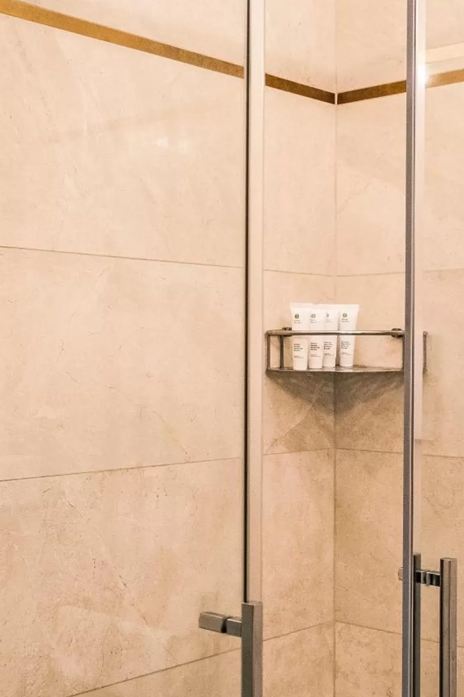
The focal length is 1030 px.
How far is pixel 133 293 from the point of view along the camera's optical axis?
3.37 feet

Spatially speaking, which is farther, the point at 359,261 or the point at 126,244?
the point at 359,261

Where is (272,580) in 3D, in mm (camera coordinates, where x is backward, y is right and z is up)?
(-1469, 56, -327)

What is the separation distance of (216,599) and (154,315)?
0.31 metres

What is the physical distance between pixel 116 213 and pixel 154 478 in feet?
0.89

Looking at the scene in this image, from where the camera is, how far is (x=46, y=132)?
0.95 metres

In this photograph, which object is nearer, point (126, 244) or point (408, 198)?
point (126, 244)

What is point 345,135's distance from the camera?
1.44 metres

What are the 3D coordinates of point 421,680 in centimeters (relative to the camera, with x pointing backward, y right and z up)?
(-134, 24, -42)

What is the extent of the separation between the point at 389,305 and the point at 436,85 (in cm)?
29

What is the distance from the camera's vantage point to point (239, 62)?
44.1 inches

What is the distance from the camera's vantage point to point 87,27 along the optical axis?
38.5 inches

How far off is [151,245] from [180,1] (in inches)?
10.1

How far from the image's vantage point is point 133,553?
1.03m

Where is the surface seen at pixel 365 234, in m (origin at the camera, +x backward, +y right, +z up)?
(-1.41, 0.18, 0.16)

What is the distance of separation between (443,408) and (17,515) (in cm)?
62

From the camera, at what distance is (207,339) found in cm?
110

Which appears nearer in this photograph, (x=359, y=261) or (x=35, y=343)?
(x=35, y=343)

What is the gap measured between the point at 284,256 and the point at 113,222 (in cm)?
46

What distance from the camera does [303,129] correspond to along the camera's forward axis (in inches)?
57.4

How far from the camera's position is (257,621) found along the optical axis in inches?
44.8
